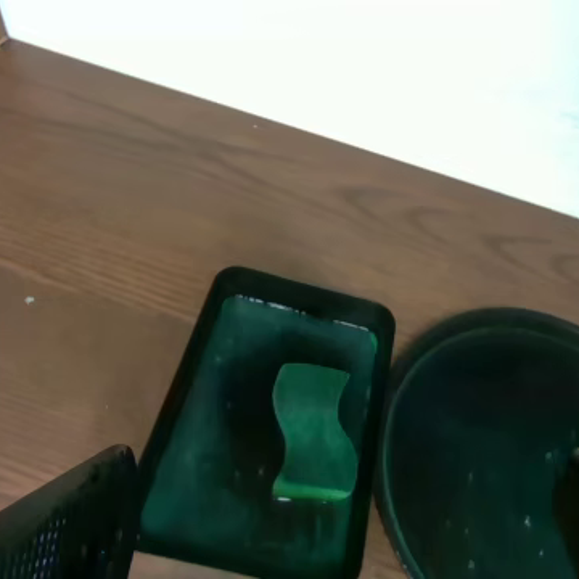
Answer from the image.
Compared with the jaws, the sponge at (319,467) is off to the left.
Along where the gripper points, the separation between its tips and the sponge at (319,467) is 25.6 centimetres.
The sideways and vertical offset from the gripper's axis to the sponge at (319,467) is 2.6 centimetres to the left and 25.3 centimetres down.
